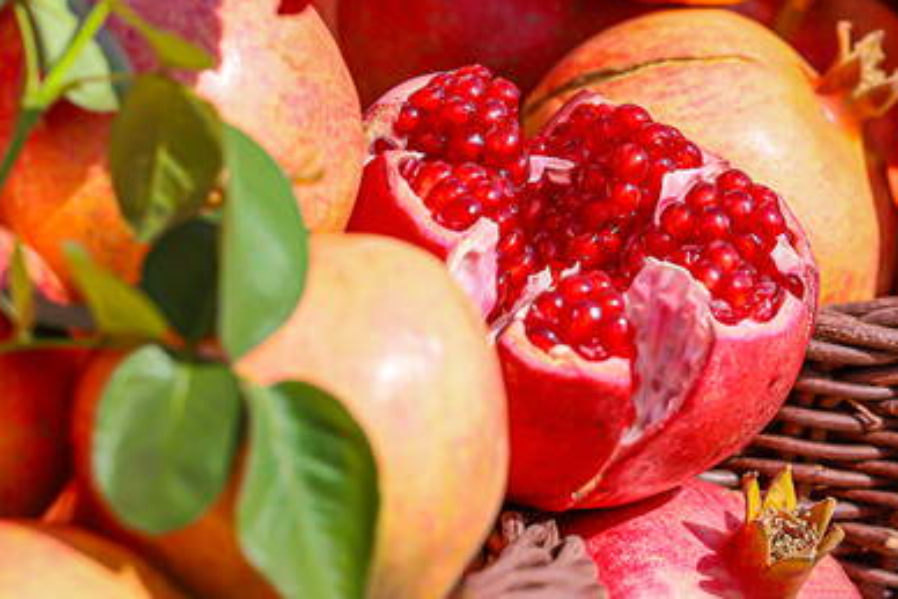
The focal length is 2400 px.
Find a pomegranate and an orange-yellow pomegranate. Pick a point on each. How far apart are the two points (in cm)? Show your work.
Pomegranate: pixel (600, 280), depth ≈ 56.6 cm
Orange-yellow pomegranate: pixel (75, 142), depth ≈ 46.6 cm
Offset in the image plane ≈ 11.2 cm
Depth offset = 56.6 - 46.6 = 10.0 cm
Total distance = √(offset in the image plane² + depth offset²) = √(11.2² + 10.0²) = 15.0 cm
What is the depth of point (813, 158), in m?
0.668
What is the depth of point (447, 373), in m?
0.429
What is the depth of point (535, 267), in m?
0.578
